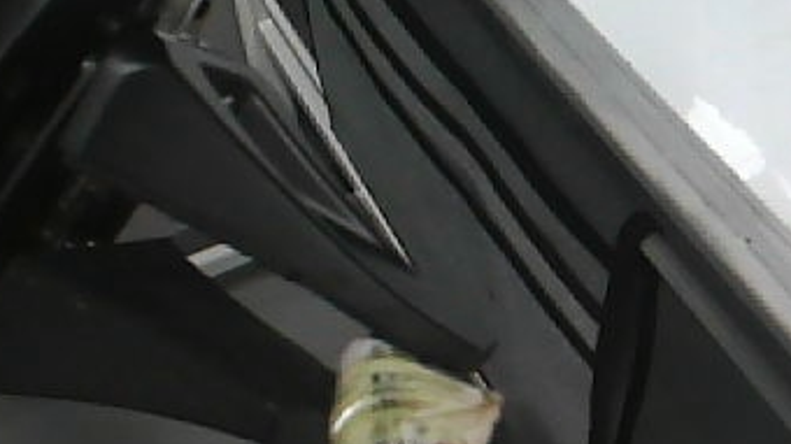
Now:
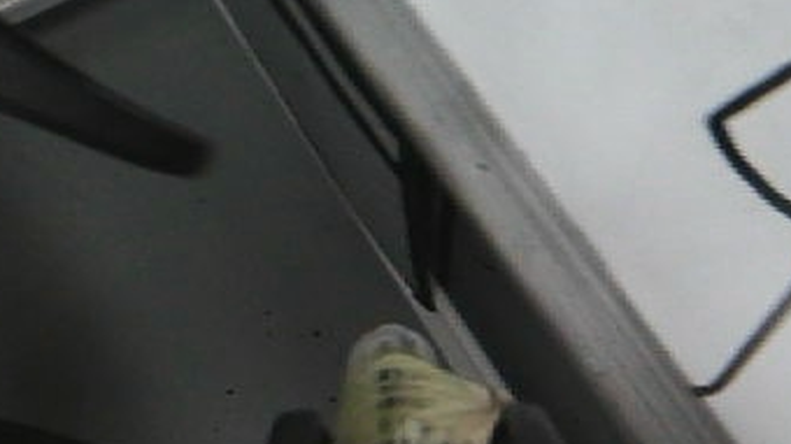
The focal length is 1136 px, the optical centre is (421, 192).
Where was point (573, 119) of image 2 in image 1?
out of view
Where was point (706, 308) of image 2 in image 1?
out of view
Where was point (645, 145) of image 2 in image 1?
out of view
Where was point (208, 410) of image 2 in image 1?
out of view
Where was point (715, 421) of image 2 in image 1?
out of view
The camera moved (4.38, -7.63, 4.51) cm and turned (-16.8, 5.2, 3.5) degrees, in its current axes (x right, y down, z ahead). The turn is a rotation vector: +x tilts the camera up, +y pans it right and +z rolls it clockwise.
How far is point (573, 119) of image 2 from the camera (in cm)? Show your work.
Match in image 1: out of view, so can't triangulate
Estimated depth ≈ 24.5 cm
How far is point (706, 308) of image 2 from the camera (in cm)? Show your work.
Match in image 1: out of view, so can't triangulate
Estimated depth ≈ 22.9 cm
